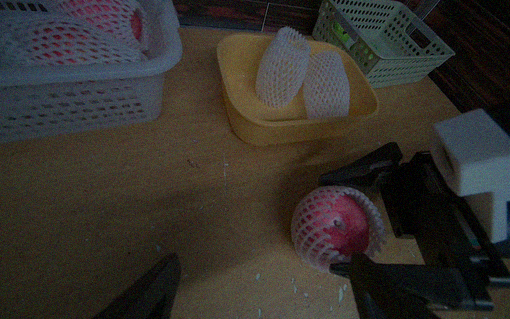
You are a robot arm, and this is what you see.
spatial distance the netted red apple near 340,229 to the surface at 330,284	9.5 cm
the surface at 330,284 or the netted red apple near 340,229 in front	the netted red apple near 340,229
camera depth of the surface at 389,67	35.5 cm
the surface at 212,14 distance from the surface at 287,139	30.5 cm
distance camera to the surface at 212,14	36.5 cm
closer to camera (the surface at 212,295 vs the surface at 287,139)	the surface at 212,295
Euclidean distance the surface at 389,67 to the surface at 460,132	33.5 cm
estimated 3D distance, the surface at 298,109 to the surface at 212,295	27.7 cm
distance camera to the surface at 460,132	9.9 cm
